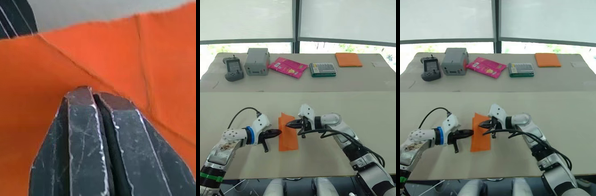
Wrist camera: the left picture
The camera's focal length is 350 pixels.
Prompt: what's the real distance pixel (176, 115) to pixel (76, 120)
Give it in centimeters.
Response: 5.4 cm

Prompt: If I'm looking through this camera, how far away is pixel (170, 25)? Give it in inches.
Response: 5.0 in

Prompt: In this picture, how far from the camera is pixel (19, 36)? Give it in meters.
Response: 0.116 m

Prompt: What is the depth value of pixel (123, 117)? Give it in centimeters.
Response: 7.8 cm

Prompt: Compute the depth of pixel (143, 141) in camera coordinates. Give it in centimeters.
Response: 7.3 cm

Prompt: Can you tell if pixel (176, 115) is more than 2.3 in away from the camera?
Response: yep

